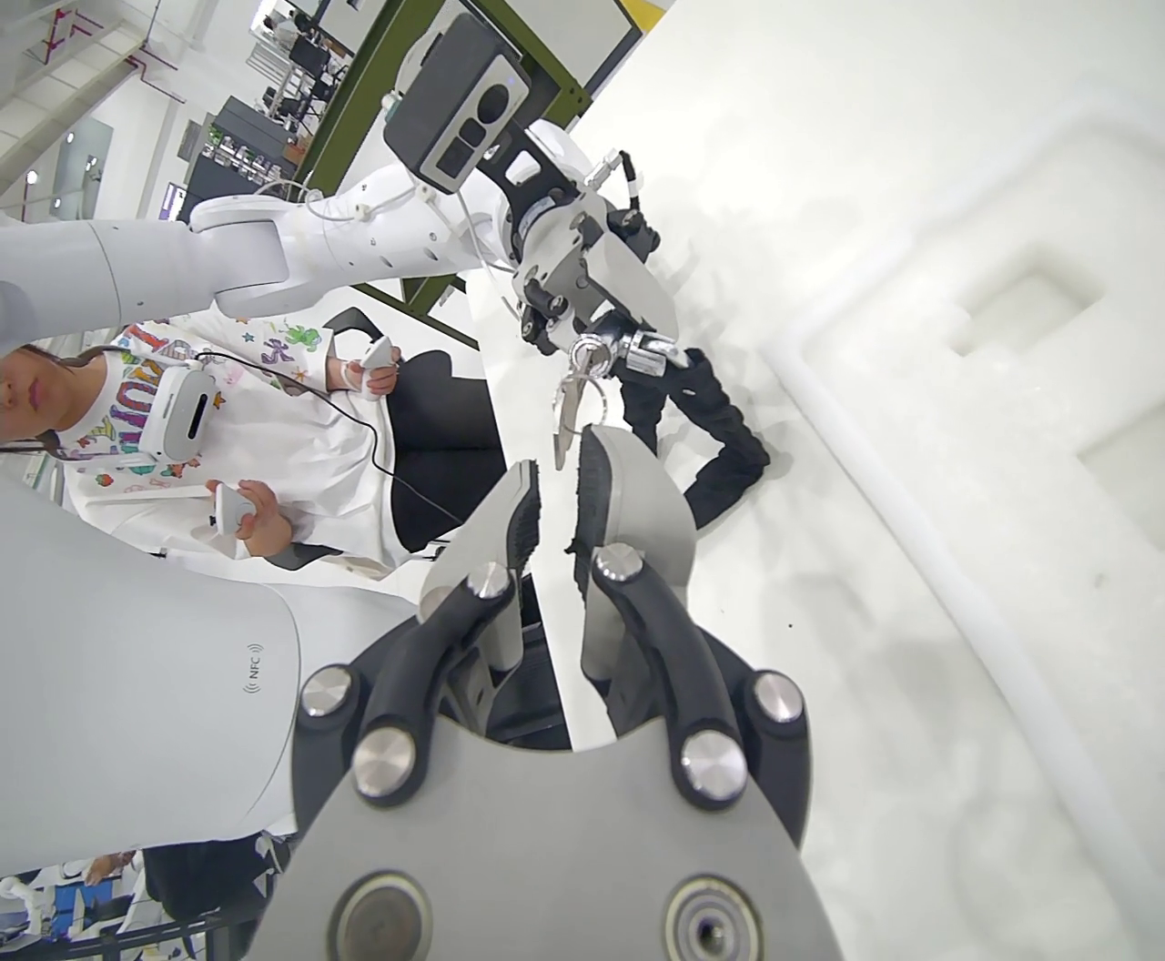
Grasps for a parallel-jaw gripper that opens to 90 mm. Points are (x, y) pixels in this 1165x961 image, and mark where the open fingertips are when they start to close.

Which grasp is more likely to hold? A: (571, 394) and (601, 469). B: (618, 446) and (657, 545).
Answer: A

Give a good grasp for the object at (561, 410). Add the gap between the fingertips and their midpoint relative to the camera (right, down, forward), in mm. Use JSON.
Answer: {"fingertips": [[550, 423], [604, 477]], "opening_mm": 59, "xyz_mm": [4, -8, 242]}

